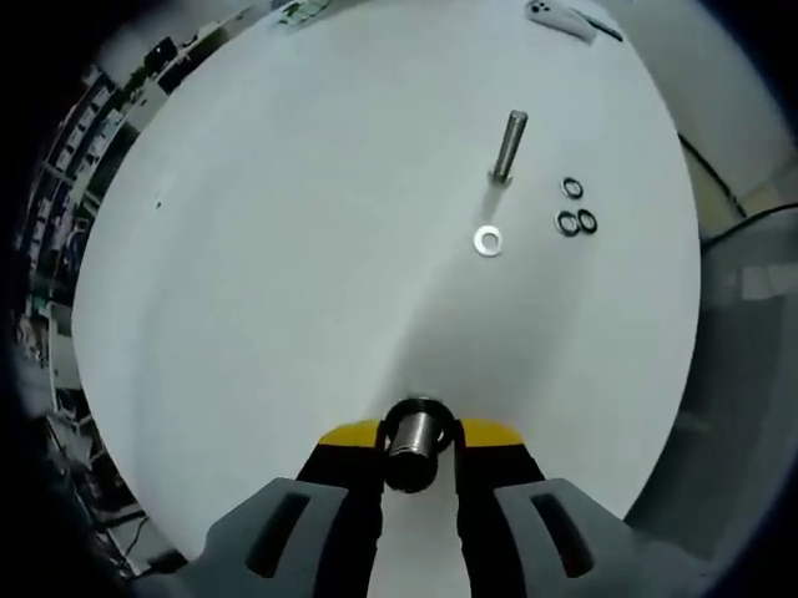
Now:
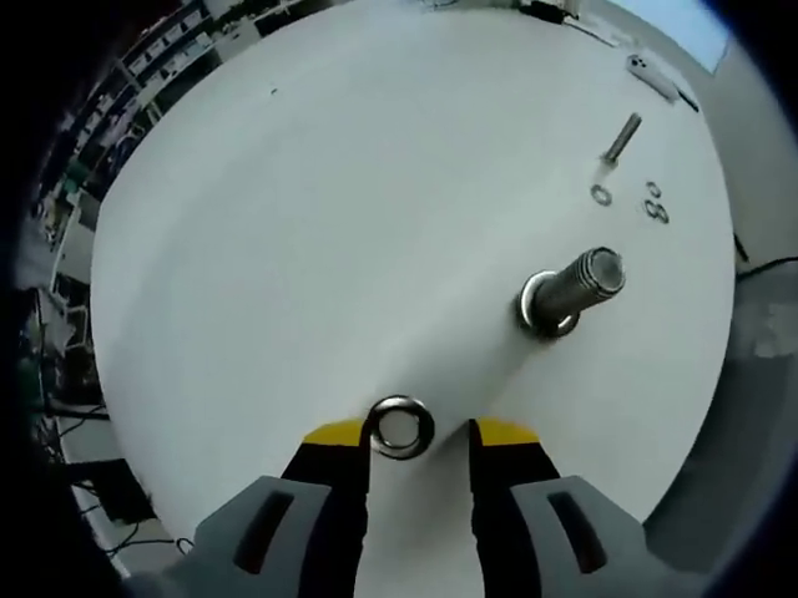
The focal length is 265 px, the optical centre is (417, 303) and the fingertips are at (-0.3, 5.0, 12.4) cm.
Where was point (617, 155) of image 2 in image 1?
[509, 167]
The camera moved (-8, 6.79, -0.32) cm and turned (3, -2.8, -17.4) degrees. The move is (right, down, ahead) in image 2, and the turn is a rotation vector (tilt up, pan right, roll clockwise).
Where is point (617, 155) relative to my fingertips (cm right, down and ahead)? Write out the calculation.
Match in image 1: (509, 167)
Lens distortion: too large to triangulate
Depth by eye ≈ 15.0 cm
Right of the camera ≈ 17.2 cm
Down from the camera ≈ -12.8 cm
From the fingertips = (right, down, depth) - fingertips = (17.2, -12.8, 15.0) - (-0.3, 5.0, 12.4) = (17.5, -17.8, 2.6) cm
Is that point where the fingertips would close? no
